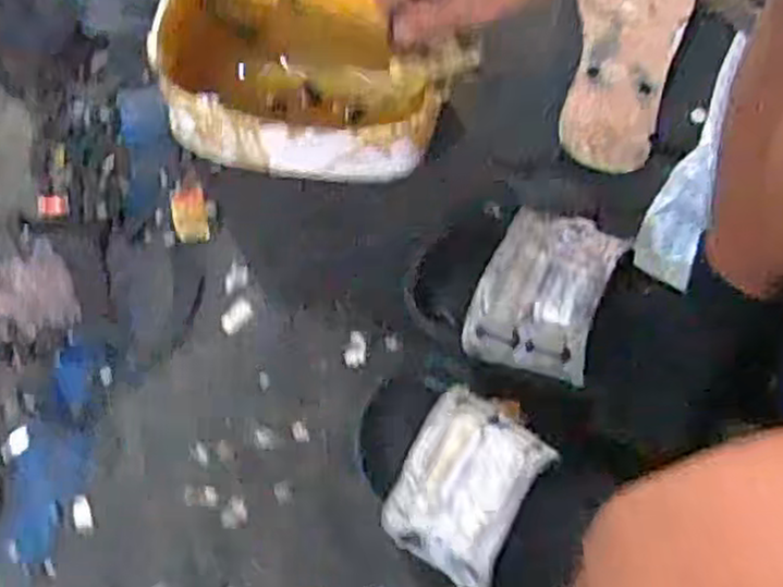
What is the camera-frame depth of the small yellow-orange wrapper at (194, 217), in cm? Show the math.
Opposite edges: (191, 184), (191, 244)
Actual size across the view ≈ 4.5 cm
Size in pixels = 244 − 184 = 60 px
Focal length ≈ 820 px
Depth = focal length × actual size / size in pixels = 820 × 4.5 / 60 = 61.5 cm
